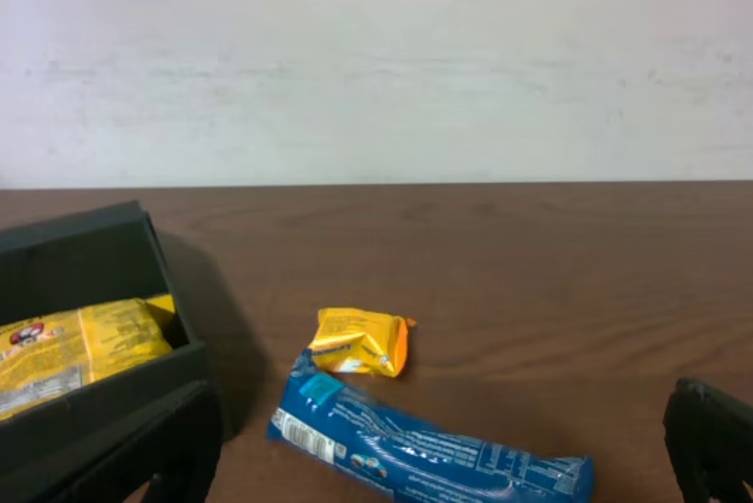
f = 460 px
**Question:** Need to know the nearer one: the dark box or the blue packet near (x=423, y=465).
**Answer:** the blue packet

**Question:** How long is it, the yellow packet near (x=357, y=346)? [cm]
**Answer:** 6.2 centimeters

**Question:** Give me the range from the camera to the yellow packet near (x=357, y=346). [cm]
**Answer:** 30.8 centimeters

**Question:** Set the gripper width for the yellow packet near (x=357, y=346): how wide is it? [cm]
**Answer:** 4.1 centimeters

